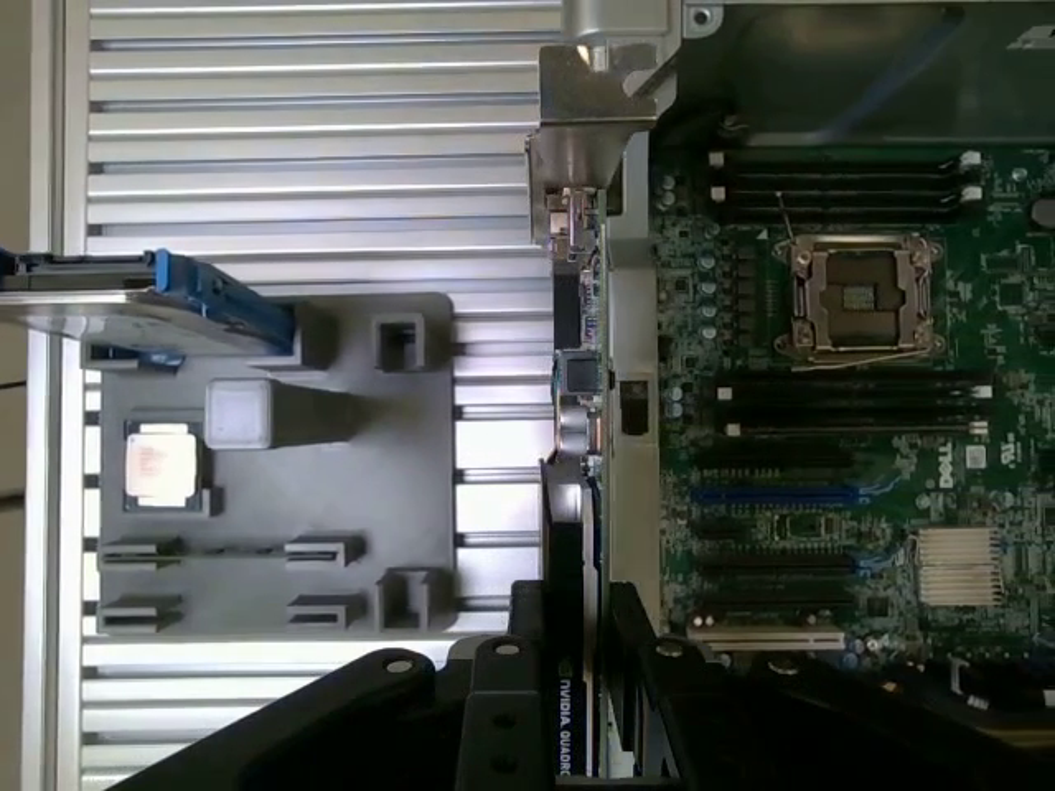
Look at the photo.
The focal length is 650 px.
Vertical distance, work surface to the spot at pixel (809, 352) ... 2.4 cm.
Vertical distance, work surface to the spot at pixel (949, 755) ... 31.7 cm.
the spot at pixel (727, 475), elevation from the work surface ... 2.3 cm.
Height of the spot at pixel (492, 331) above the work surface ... 0.0 cm.
